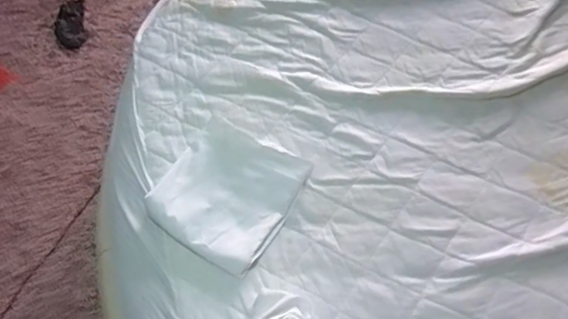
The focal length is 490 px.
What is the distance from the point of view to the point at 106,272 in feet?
3.48

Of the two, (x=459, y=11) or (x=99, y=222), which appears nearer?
(x=99, y=222)

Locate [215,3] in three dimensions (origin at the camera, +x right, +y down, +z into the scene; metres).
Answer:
(-0.170, -0.377, 1.209)

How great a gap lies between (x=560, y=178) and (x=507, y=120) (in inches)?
6.03

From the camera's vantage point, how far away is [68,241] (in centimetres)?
140.5

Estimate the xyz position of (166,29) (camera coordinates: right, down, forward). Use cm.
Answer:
(-28.2, -30.9, 116.8)

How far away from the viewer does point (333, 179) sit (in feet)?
3.30

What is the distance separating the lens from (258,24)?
118.6 cm

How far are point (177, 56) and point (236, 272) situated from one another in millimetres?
535

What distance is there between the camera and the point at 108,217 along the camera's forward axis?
108.0 cm

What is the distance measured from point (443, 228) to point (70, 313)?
39.44 inches

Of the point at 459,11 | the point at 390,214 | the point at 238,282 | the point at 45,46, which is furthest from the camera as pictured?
the point at 45,46

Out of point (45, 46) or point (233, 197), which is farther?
point (45, 46)

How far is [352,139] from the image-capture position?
1.05 metres

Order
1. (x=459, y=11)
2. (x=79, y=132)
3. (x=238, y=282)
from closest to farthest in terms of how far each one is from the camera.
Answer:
1. (x=238, y=282)
2. (x=459, y=11)
3. (x=79, y=132)

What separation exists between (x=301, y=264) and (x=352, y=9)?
64.9 cm

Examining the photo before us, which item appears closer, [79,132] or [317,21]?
[317,21]

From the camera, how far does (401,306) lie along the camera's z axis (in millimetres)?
880

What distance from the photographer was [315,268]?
90.9cm

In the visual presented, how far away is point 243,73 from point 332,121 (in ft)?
0.76

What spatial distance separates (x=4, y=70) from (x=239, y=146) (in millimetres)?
1231

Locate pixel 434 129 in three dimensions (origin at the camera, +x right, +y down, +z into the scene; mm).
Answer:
(307, -59, 1067)

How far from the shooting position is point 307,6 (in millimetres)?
1214
